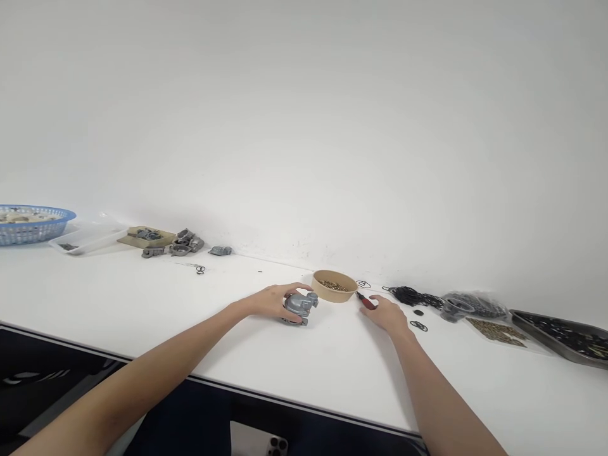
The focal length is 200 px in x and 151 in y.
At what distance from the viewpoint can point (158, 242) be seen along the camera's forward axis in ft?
2.22

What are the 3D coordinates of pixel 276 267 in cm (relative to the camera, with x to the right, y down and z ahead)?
(-10.5, 19.6, 73.4)

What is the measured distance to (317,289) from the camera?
587 mm

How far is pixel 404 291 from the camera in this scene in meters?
0.69

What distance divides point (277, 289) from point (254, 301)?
0.198 ft

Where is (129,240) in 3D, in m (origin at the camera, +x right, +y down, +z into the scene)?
(-0.617, 0.057, 0.644)

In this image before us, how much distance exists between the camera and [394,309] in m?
0.50

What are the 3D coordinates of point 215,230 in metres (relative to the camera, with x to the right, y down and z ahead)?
(-0.377, 0.015, 0.808)

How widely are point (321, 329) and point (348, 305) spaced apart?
0.16 m

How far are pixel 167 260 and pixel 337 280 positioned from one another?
57.8 cm

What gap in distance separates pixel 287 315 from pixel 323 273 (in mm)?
311

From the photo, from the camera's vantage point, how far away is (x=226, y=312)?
1.175ft

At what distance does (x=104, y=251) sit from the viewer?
1.894 ft

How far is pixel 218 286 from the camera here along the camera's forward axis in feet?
1.81

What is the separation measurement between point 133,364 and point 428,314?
2.443 ft

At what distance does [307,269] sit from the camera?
0.77m

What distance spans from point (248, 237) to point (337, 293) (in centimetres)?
42.5

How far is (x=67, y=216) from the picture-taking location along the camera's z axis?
607 millimetres
